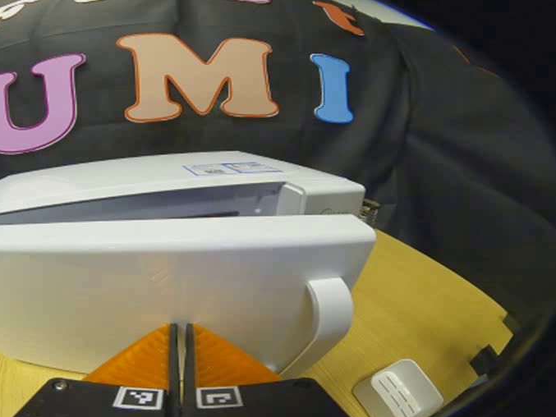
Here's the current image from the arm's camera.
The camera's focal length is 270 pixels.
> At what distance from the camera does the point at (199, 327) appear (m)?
About 0.125 m from the camera.
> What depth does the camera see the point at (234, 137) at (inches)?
About 22.4 in.
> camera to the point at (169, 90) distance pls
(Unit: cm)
The depth is 45.7 cm.
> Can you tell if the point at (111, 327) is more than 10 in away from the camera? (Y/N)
N.
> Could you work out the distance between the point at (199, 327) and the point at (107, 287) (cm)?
That's roughly 5.7 cm.
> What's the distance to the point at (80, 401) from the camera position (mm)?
Its depth is about 40 mm.
